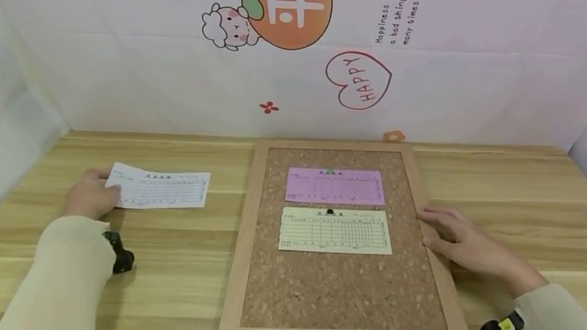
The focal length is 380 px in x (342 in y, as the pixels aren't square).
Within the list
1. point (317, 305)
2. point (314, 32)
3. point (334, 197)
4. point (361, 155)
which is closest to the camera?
point (317, 305)

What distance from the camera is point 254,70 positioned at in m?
0.630

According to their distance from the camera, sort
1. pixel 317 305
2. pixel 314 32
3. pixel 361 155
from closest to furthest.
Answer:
pixel 317 305, pixel 314 32, pixel 361 155

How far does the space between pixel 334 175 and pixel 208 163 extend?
0.769ft

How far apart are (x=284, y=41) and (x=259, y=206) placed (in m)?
0.291

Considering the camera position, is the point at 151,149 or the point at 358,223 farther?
the point at 151,149

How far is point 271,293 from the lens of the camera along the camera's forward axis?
20.05 inches

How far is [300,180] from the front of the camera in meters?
0.662

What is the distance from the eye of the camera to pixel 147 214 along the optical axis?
2.062 feet

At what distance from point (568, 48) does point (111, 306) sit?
2.543 ft

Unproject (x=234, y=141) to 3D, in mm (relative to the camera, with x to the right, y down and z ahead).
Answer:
(-116, -52, 758)

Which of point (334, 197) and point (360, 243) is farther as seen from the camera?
point (334, 197)

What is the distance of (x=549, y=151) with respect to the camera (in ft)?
2.450

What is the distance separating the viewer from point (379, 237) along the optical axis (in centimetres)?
57.5

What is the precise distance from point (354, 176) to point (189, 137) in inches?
13.57

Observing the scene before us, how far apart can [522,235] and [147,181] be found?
0.619m

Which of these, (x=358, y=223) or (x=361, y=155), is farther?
(x=361, y=155)

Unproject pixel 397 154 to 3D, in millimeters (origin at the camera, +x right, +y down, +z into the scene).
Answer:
(198, -22, 713)

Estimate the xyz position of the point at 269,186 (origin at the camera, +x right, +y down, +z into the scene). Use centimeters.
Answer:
(-4.0, 3.9, 65.1)

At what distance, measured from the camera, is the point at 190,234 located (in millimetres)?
598

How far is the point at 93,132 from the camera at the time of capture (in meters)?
0.783

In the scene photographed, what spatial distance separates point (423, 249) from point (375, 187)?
137 millimetres

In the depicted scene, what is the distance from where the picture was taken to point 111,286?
536 millimetres
